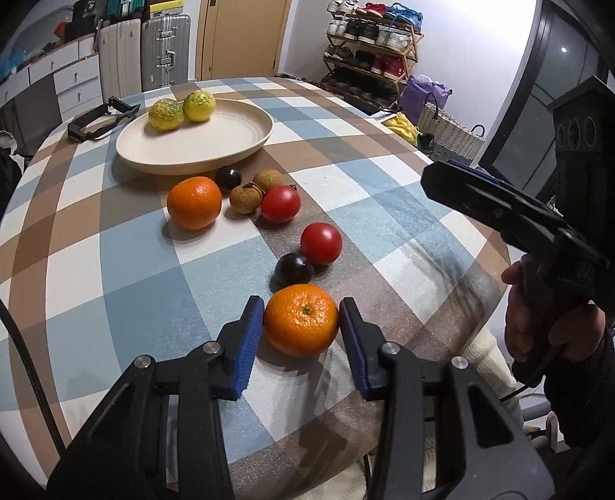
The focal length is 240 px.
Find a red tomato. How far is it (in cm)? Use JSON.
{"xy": [321, 243], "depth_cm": 15.6}
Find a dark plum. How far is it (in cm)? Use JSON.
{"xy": [294, 268], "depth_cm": 14.4}
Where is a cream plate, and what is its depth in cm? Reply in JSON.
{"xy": [215, 142], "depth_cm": 25.4}
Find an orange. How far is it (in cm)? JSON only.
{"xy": [302, 320], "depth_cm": 10.7}
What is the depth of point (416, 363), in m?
0.06
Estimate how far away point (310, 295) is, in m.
0.12
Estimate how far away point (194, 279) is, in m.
0.15
